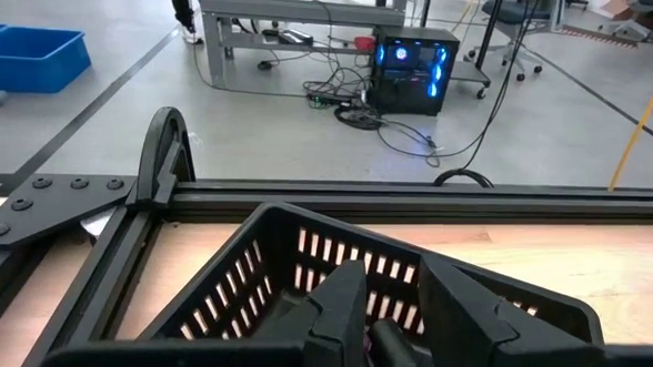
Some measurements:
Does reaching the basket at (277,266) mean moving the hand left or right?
left
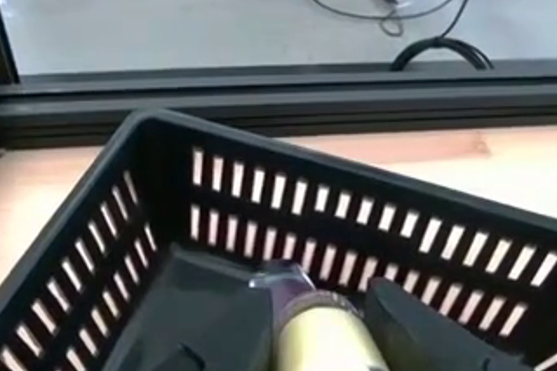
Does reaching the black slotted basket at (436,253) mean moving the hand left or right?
right
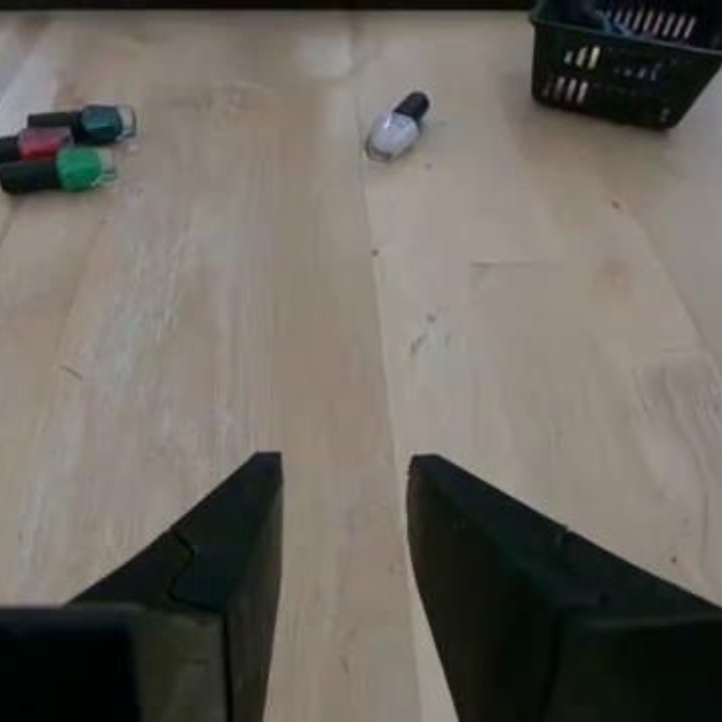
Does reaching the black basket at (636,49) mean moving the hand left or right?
right
